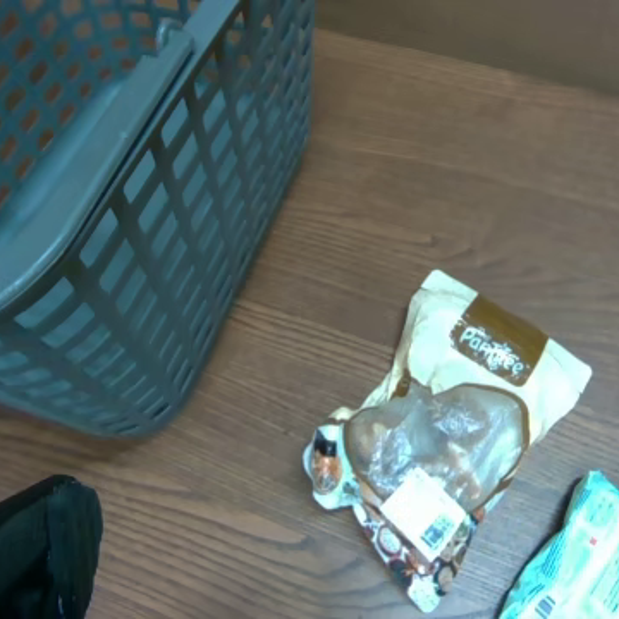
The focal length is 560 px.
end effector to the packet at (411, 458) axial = 9 inches.
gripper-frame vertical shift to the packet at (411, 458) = Down: 7 inches.
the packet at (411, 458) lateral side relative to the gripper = Right.
